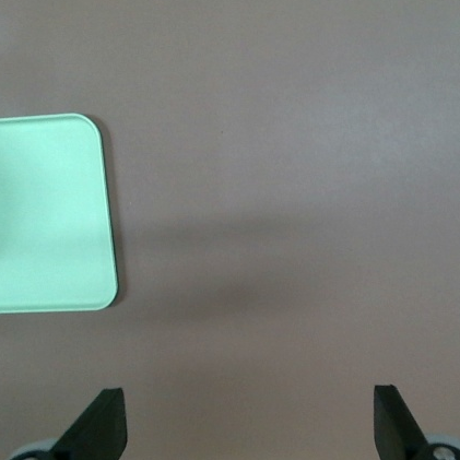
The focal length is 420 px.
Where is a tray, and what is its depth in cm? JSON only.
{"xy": [19, 236], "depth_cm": 58.4}
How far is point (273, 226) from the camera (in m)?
0.562
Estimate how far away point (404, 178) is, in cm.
54.0
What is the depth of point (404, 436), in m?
0.114
